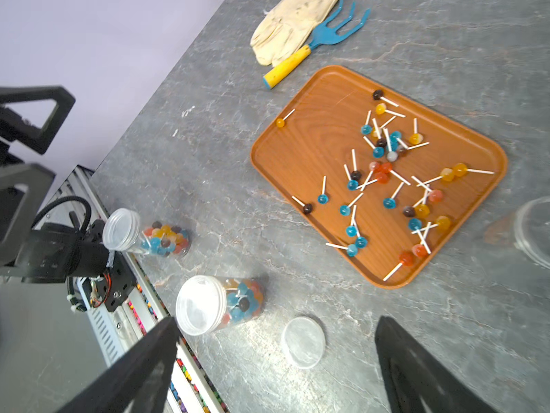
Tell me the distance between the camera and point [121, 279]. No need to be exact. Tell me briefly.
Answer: The picture puts point [121, 279] at a depth of 444 mm.
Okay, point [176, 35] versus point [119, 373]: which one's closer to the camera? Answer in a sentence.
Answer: Looking at point [176, 35] and point [119, 373], what sits nearer the lens is point [119, 373].
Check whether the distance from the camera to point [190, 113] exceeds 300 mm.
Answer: yes
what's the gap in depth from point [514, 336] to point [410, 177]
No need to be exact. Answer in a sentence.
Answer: Along the viewing axis, point [410, 177] lies beyond point [514, 336] by 75 mm.
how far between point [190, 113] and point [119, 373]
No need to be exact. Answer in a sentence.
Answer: The real-world distance between point [190, 113] and point [119, 373] is approximately 540 mm.
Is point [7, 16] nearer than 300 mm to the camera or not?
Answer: no
